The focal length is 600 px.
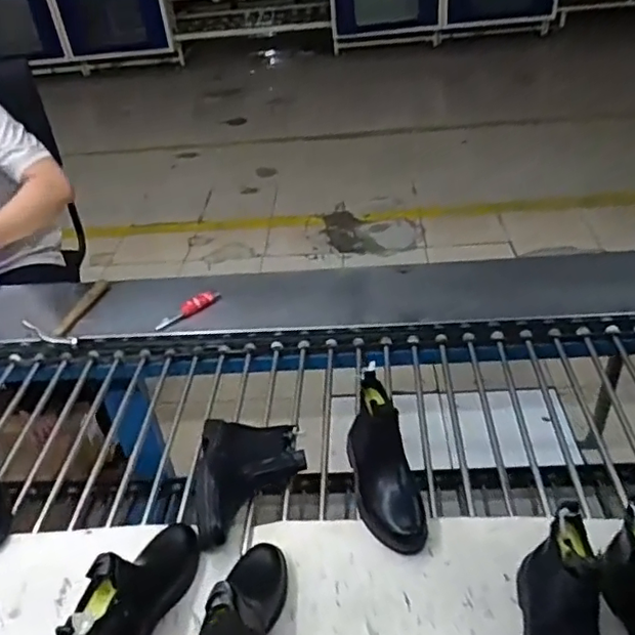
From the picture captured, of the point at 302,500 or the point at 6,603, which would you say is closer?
the point at 6,603

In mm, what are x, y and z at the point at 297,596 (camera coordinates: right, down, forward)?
(-28, 389, 833)

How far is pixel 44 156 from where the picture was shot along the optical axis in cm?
153.0

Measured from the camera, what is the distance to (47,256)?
176.8 centimetres

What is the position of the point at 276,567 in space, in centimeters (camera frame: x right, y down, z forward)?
(-5.8, 35.2, 84.2)

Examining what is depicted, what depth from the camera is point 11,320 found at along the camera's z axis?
160.5 cm

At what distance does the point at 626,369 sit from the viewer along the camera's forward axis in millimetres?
1204

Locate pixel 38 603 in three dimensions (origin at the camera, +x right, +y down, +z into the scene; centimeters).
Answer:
(-40.1, 41.1, 85.9)

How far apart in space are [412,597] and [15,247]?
4.762 feet

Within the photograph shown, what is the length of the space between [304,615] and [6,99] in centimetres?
184.1

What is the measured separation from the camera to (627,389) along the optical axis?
119.2 cm

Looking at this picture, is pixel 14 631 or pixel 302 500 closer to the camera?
pixel 14 631

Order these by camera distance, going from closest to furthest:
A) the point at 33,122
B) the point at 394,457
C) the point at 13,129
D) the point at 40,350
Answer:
the point at 394,457
the point at 40,350
the point at 13,129
the point at 33,122

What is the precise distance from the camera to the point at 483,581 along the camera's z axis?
0.835 meters

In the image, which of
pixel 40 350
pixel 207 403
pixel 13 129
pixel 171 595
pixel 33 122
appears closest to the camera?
pixel 171 595

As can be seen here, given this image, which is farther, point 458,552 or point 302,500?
point 302,500

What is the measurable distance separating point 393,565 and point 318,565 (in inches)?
4.31

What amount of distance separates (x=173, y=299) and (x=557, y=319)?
876mm

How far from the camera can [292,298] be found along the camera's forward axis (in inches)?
56.57

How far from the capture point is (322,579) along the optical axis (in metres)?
0.855

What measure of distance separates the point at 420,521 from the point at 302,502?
0.756 m

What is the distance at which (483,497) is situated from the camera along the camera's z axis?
4.894ft

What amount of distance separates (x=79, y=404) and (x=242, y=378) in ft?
1.122
